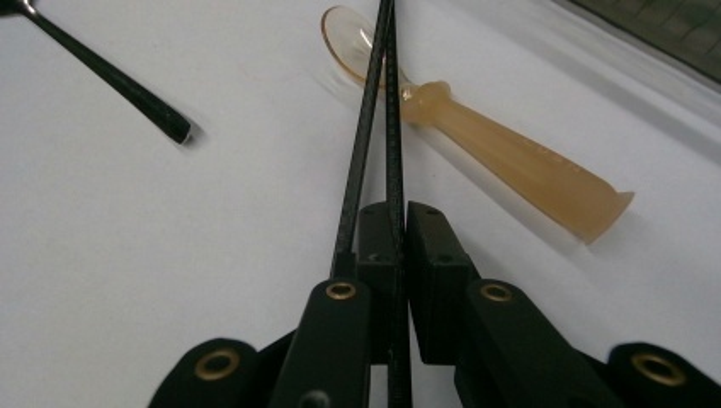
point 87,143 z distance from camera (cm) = 15
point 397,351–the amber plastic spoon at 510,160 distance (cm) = 8
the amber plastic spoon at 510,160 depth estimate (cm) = 12
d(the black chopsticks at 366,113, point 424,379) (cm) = 9
